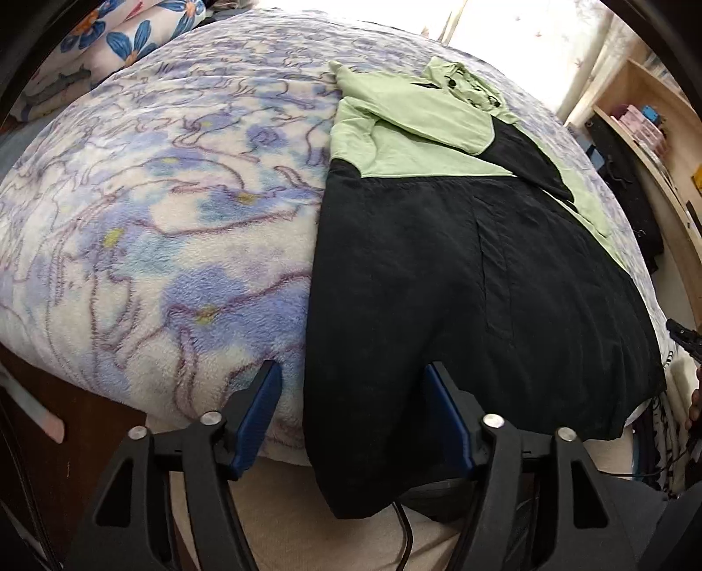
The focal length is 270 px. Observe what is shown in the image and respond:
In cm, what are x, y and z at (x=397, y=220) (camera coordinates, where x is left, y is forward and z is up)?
(-2.9, 15.7, 4.7)

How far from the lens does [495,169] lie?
26.5 cm

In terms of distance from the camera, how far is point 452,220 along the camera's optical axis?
0.18 m

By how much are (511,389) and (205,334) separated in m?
0.16

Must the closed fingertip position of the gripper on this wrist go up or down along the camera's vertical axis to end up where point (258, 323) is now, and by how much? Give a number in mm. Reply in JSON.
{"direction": "up", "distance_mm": 24}

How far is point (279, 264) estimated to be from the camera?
12.5 centimetres

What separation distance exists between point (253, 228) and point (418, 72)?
0.59 metres

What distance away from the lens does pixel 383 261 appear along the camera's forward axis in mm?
137

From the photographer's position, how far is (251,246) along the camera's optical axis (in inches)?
4.94

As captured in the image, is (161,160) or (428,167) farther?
(428,167)

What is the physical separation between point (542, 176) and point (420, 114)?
22.3 cm

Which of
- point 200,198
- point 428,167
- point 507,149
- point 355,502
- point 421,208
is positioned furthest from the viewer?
point 507,149

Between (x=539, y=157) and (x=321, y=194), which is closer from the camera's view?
(x=321, y=194)

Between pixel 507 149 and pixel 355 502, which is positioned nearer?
pixel 355 502

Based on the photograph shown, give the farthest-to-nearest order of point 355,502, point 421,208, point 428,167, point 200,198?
point 428,167
point 421,208
point 200,198
point 355,502

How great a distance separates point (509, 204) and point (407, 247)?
0.16 metres

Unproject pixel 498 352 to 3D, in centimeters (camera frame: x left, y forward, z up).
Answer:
(-8.2, 13.2, -3.0)

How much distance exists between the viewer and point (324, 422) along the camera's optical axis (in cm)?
10.4

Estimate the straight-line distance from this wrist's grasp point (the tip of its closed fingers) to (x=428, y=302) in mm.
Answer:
52

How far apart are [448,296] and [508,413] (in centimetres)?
7.4

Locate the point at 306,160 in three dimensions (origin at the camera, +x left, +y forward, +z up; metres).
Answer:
(0.035, 0.202, 0.114)

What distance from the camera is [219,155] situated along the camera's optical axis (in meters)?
0.17

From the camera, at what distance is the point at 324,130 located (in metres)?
0.23

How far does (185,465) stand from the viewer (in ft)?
0.17

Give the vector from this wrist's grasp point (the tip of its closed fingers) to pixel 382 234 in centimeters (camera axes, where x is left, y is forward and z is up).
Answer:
(-1.8, 1.6, 7.0)

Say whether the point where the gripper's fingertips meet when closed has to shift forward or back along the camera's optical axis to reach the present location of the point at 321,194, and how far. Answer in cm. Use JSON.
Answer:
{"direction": "forward", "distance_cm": 4.4}

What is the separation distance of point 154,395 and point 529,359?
0.20 metres
